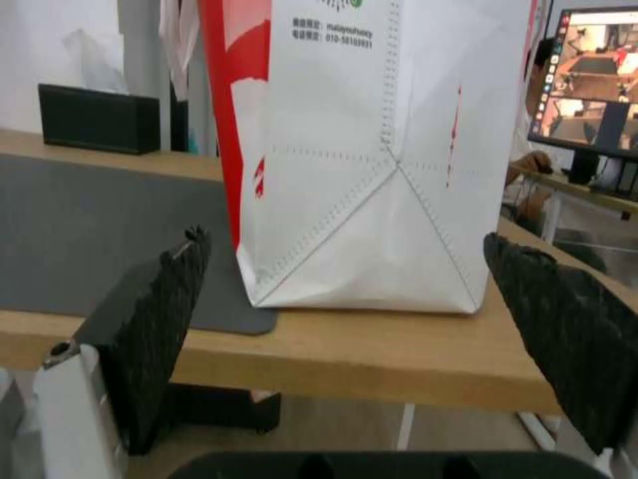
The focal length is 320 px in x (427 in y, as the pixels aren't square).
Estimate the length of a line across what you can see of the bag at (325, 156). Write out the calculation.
Physical size ≈ 22.6 cm
Edge pixels: (221, 156), (508, 156)
Apparent size = 508 − 221 = 287 px
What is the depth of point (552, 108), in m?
1.068
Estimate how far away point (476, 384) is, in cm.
21.3
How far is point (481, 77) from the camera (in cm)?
23.4
